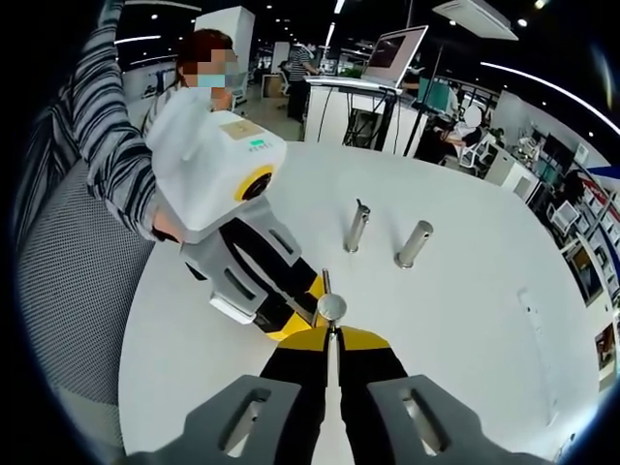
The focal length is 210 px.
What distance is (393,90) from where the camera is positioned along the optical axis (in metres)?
0.405

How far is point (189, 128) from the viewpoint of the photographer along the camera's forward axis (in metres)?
0.074

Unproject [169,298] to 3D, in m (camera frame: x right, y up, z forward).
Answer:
(-0.162, -0.065, 0.165)

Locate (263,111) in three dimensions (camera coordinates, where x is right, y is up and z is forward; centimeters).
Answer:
(-117.2, 247.1, 337.5)

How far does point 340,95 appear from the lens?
5.224 ft

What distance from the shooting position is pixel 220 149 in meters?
0.078

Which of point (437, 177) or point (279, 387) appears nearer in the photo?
point (279, 387)

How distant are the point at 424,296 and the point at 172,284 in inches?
11.31

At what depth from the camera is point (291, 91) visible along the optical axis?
9.546 feet

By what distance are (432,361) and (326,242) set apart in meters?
0.185

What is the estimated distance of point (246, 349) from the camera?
15.2 cm

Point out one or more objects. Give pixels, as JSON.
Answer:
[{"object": "cotter pin", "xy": [325, 283]}]

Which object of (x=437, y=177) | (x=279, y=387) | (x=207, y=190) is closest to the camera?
(x=279, y=387)

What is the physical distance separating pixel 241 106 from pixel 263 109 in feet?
2.344

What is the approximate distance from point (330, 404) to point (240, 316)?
0.106 m

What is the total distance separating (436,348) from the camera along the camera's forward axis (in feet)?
0.556

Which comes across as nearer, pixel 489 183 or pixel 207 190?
pixel 207 190

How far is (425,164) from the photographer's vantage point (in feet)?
1.672
